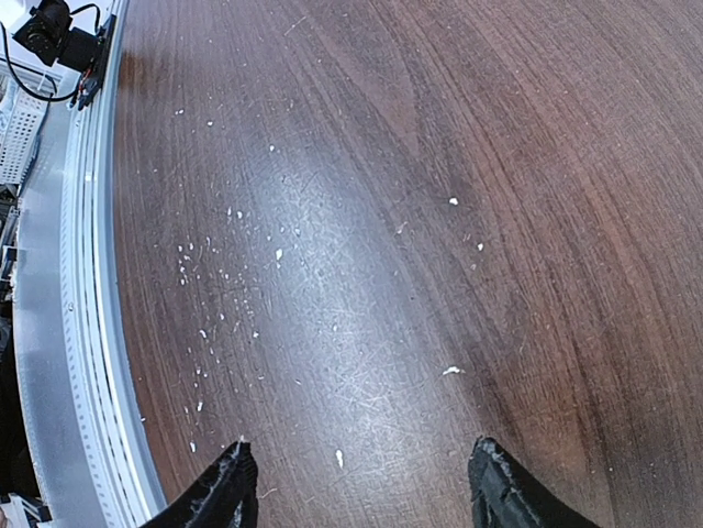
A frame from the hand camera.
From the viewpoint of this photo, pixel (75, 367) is 12.6 in away.
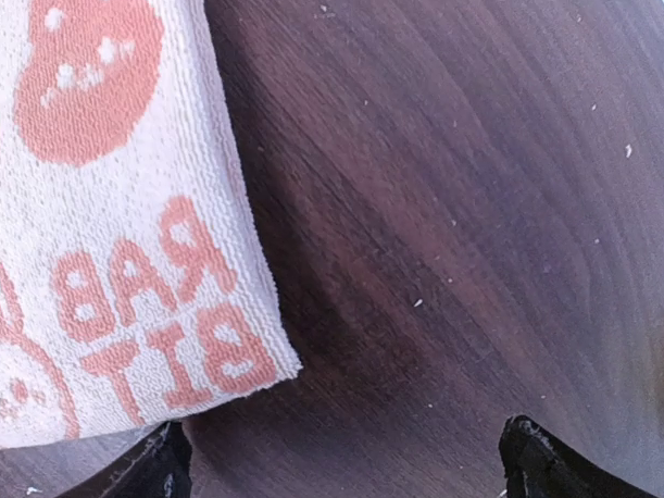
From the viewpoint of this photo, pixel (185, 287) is 3.1 in away.
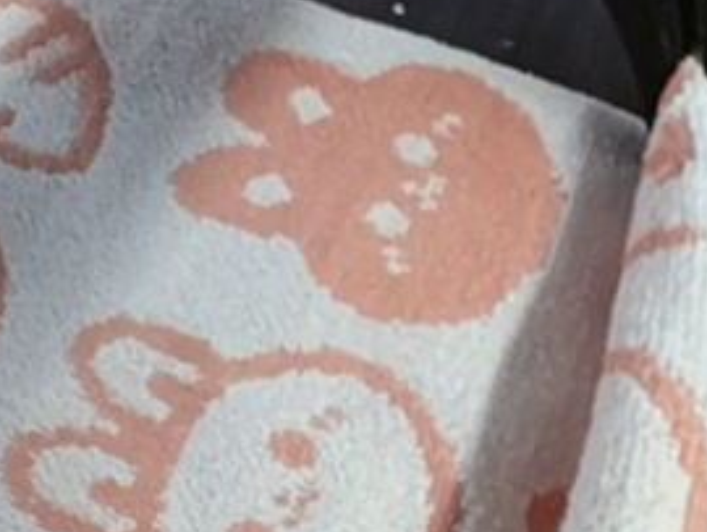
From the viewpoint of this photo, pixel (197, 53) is 6.6 in away.
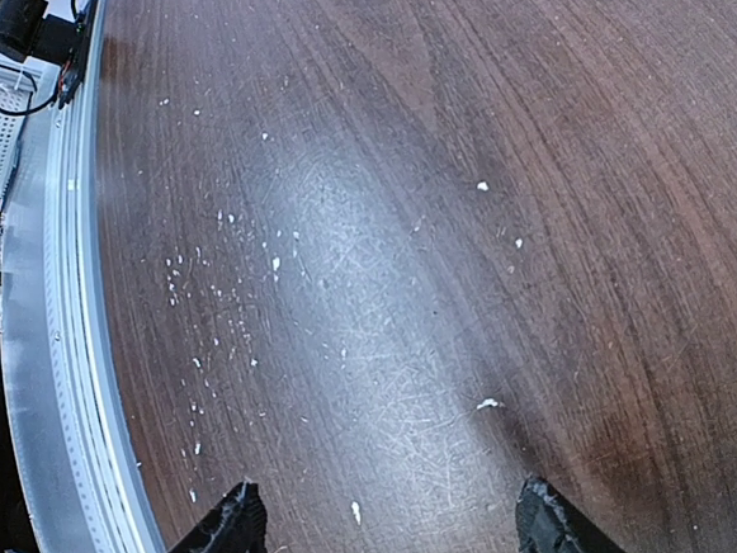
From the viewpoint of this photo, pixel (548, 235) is 4.6 in away.
